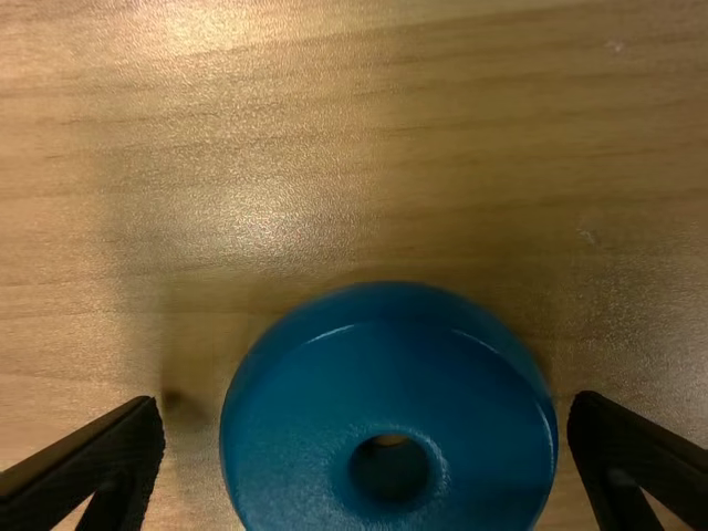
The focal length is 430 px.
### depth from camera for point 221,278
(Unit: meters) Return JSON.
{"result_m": 0.089}

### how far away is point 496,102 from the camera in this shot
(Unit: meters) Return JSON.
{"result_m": 0.081}

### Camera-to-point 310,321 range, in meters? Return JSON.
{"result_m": 0.078}

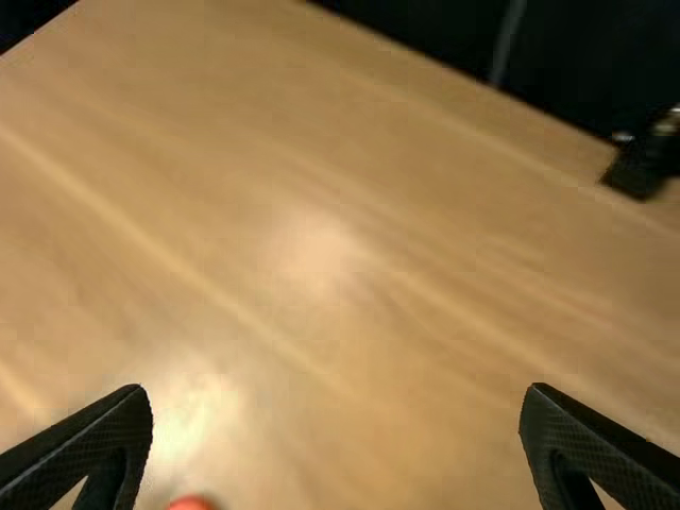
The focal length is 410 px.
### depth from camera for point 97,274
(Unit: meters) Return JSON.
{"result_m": 0.376}

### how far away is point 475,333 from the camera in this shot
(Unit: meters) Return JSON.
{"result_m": 0.341}

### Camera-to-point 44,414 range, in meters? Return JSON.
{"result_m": 0.330}

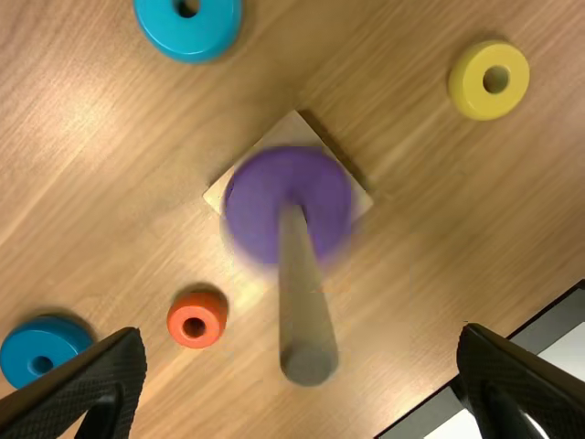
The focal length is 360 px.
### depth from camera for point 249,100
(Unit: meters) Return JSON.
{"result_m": 0.241}

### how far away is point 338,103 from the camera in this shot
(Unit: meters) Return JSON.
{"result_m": 0.245}

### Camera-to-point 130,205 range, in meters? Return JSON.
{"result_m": 0.258}

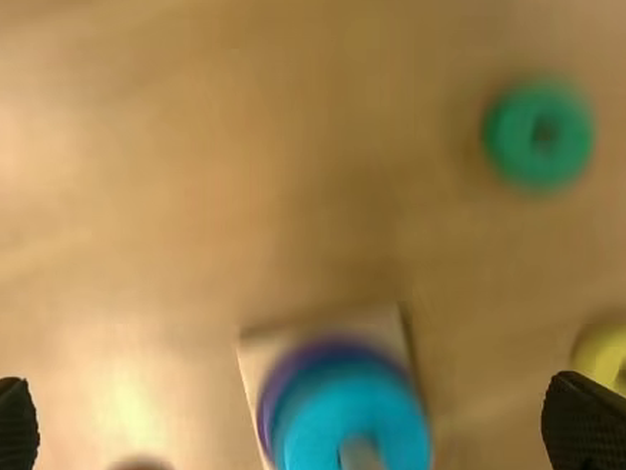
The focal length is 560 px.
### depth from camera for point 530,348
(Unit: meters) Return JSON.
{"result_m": 0.258}

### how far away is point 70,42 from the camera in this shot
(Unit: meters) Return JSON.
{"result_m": 0.230}

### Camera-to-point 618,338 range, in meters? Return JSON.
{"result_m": 0.255}

